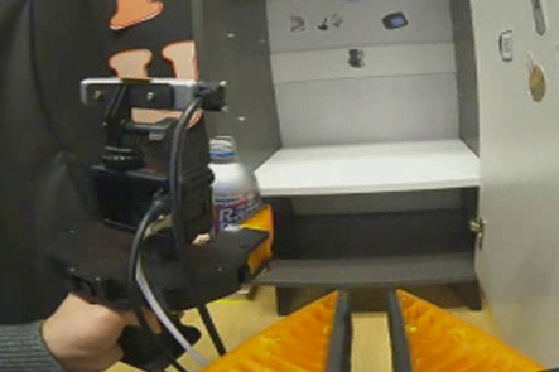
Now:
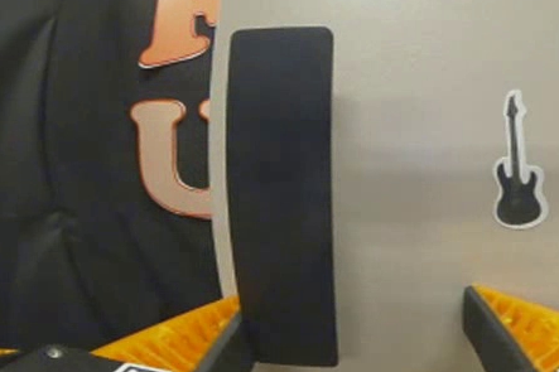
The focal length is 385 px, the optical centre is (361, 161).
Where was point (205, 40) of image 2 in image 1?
[159, 4]
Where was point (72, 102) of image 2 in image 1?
[58, 65]
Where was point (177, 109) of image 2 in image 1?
[145, 55]
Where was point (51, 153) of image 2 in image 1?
[46, 109]
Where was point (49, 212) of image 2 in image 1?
[51, 159]
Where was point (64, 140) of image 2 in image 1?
[56, 96]
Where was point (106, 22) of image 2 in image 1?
out of view
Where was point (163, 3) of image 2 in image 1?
out of view
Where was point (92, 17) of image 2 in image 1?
out of view
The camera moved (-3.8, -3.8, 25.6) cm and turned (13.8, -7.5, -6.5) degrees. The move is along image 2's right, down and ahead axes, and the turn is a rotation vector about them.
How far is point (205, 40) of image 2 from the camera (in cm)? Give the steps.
Match in image 1: (159, 4)
Lens distortion: too large to triangulate
Estimated depth ≈ 76.2 cm
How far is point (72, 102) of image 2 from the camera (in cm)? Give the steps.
Match in image 1: (58, 65)
Lens distortion: too large to triangulate
Estimated depth ≈ 70.4 cm
